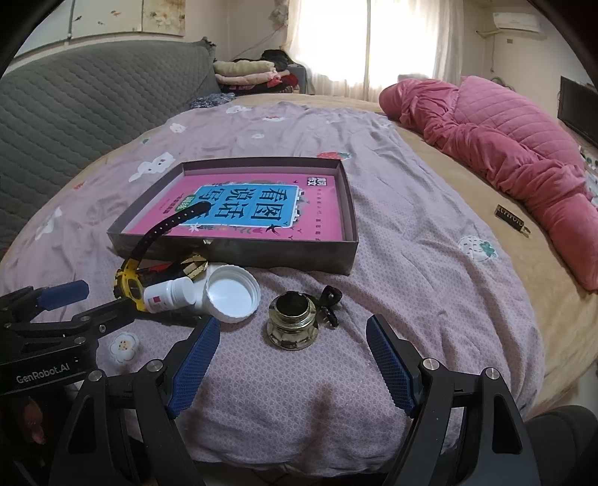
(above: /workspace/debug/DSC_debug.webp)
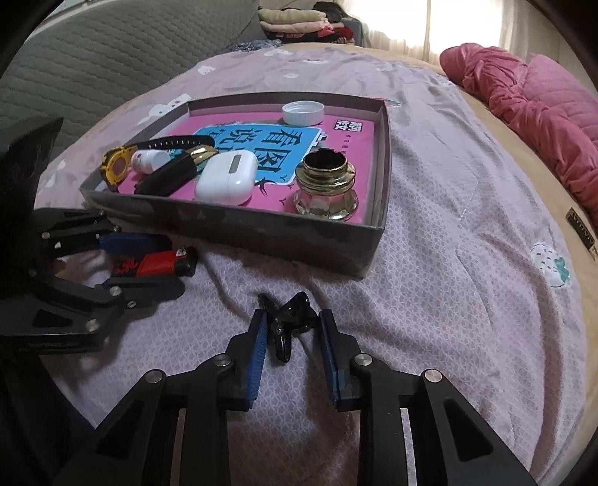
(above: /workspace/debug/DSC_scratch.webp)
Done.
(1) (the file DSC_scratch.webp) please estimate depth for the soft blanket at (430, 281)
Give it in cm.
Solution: Along the camera's viewing axis, the soft blanket at (430, 281) is 12.1 cm out.
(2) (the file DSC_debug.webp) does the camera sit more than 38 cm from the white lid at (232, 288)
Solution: No
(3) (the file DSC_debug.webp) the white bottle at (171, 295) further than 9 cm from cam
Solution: Yes
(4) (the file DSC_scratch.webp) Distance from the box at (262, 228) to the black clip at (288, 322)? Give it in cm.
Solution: The vector from the black clip at (288, 322) to the box at (262, 228) has a length of 5.1 cm.
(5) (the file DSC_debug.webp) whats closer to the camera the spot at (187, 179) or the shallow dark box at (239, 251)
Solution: For the spot at (187, 179) versus the shallow dark box at (239, 251), closer to the camera is the shallow dark box at (239, 251).
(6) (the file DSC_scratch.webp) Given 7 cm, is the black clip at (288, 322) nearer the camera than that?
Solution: No
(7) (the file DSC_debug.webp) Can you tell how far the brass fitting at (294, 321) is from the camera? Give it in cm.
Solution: The distance from the camera to the brass fitting at (294, 321) comes out to 16.7 cm.
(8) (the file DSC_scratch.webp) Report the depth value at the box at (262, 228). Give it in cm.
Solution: In camera coordinates, the box at (262, 228) has a depth of 12.3 cm.
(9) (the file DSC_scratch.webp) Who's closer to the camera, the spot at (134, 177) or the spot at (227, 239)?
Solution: Out of the spot at (134, 177) and the spot at (227, 239), closest to the camera is the spot at (227, 239).
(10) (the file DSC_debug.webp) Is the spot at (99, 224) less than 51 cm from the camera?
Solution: Yes
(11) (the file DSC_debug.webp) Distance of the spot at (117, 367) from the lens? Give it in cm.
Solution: Measured from the camera, the spot at (117, 367) is 14.5 cm away.
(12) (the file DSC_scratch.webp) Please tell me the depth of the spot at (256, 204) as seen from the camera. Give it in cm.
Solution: The spot at (256, 204) has a depth from the camera of 16.1 cm.
